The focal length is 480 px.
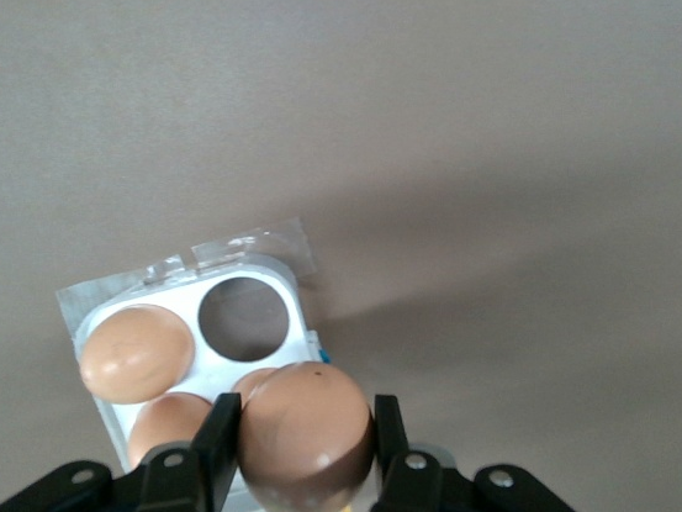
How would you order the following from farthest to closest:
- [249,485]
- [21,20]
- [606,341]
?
[606,341]
[21,20]
[249,485]

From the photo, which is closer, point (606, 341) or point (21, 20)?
point (21, 20)

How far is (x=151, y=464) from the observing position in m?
0.115

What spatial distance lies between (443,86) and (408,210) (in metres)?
0.062

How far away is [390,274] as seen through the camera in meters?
0.249

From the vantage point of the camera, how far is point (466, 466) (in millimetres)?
273

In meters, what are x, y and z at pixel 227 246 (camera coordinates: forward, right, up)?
(0.243, -0.058, 0.005)

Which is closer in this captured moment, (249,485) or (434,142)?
(249,485)

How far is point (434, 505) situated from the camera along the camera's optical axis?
0.327 ft

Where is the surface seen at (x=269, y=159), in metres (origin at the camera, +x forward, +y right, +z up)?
(0.235, -0.035, 0.048)

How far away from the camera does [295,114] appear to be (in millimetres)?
231

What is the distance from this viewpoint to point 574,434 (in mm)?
272

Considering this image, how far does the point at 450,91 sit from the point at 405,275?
0.310ft

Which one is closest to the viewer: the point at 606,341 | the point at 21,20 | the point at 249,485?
the point at 249,485

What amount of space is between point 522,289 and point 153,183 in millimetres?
198

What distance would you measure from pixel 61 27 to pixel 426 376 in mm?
251

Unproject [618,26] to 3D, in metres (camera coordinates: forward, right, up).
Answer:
(0.227, 0.135, 0.111)

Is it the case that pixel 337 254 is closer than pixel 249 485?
No

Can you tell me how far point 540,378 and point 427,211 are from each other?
0.114 meters

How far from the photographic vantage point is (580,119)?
23.6 centimetres

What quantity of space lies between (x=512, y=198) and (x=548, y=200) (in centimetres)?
1.9

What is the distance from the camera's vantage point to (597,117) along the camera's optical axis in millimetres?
236

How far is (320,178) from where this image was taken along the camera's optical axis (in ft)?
0.779
